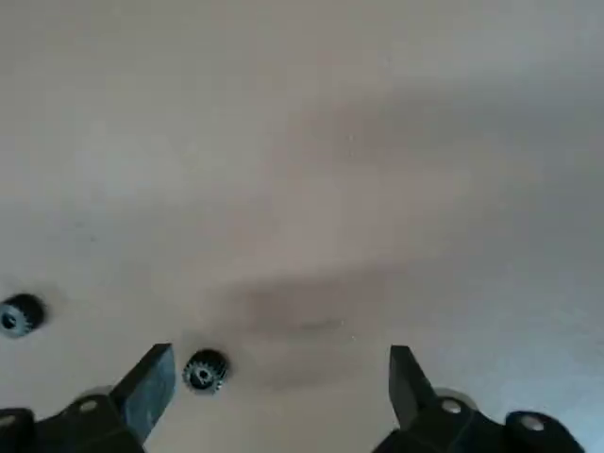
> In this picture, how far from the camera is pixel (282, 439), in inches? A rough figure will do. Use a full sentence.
In camera coordinates, pixel (282, 439) has a depth of 8 inches.
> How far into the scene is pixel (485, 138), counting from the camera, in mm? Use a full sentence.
The camera sees pixel (485, 138) at a depth of 165 millimetres.
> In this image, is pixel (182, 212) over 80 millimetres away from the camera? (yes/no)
yes
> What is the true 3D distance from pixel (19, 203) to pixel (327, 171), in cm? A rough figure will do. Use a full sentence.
The real-world distance between pixel (19, 203) and pixel (327, 171) is approximately 16 centimetres.
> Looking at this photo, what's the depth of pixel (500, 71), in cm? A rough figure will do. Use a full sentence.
Measured from the camera, pixel (500, 71) is 16 centimetres away.
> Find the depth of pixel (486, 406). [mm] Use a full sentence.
The z-distance from the camera to pixel (486, 406) is 197 millimetres.
